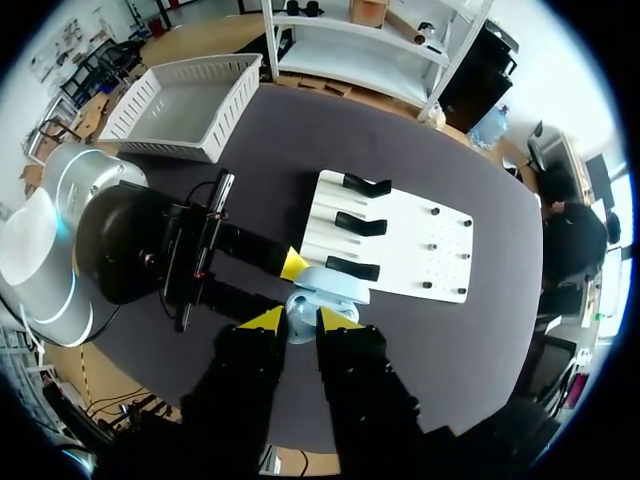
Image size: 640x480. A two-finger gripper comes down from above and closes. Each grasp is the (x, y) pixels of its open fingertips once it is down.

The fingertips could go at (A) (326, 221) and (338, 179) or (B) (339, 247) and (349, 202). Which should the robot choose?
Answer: B

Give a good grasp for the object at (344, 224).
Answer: [[354, 242], [359, 213]]

